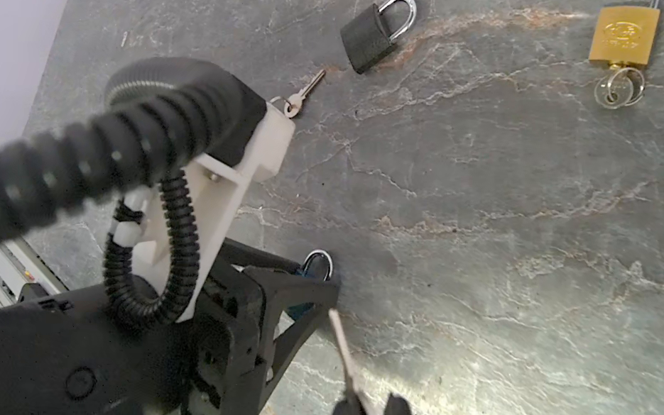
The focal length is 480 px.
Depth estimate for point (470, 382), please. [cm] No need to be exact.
24 cm
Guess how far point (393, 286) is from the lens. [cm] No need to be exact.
27 cm
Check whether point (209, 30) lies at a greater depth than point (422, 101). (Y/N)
Y
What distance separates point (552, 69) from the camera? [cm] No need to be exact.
22 cm
